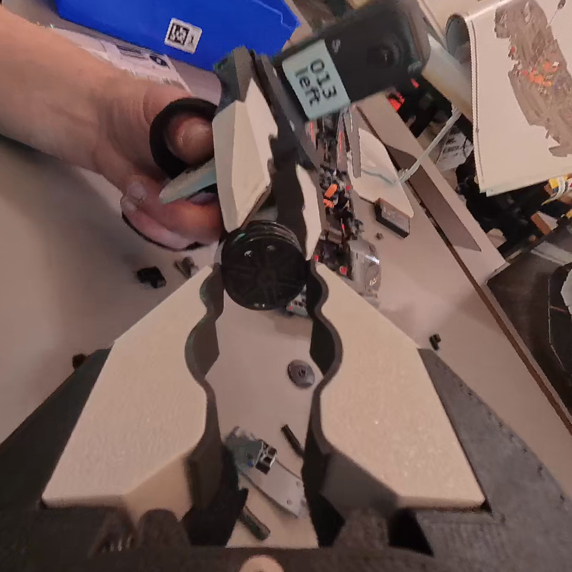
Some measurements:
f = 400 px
Q: Which of these two is further from the camera: the surface at <177, 437>, the surface at <261, 476>? Return JSON.
A: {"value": "surface at <261, 476>"}
Q: Is the distance from the camera to the surface at <14, 34> smaller than the distance from the camera to the surface at <223, 185>? Return JSON.
A: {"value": false}
Q: What's the distance to the surface at <159, 54> from the camera position? [millimetres] Return JSON.
A: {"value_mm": 512}
Q: What's the depth of the surface at <149, 296> in this frame? [millimetres] Return JSON.
A: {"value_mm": 279}
